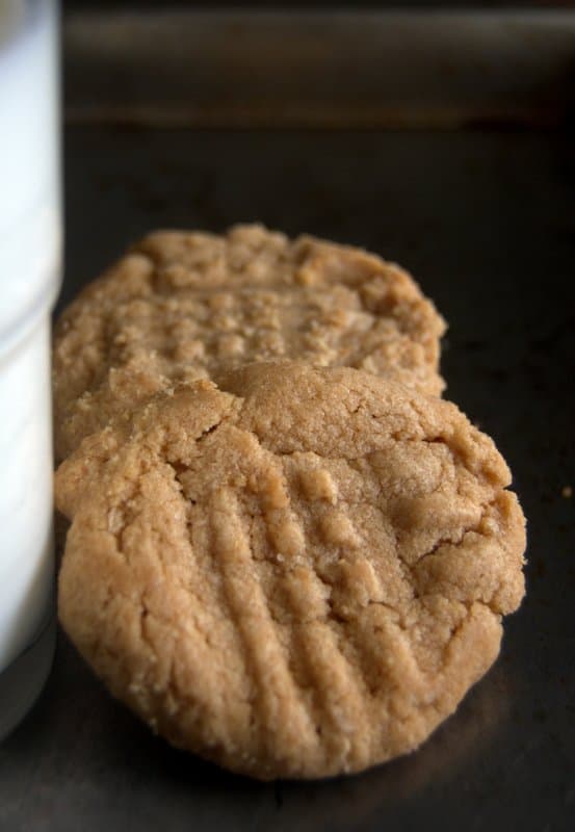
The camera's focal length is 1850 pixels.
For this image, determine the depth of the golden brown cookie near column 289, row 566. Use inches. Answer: About 11 inches
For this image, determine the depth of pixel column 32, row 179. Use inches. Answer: About 9 inches
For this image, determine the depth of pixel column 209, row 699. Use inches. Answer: About 10 inches
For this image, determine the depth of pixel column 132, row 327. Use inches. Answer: About 12 inches
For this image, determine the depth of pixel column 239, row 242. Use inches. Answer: About 14 inches
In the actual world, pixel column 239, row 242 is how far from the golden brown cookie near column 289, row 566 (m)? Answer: About 0.09 metres
